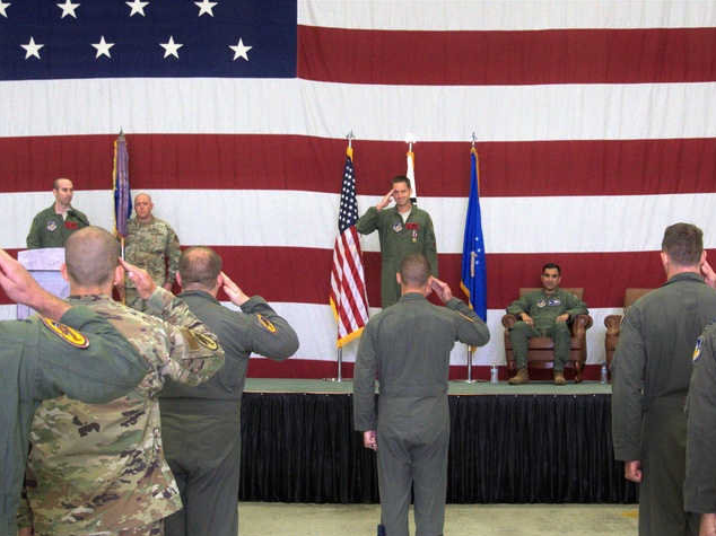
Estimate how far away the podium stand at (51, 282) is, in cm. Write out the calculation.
Edge pixels: (29, 249), (29, 317)
Actual size ~ 36.9 cm
Size in pixels = 317 - 249 = 68 px
Focal length ~ 940 px
Depth = focal length * actual size / size in pixels = 940 * 36.9 / 68 = 510.1 cm
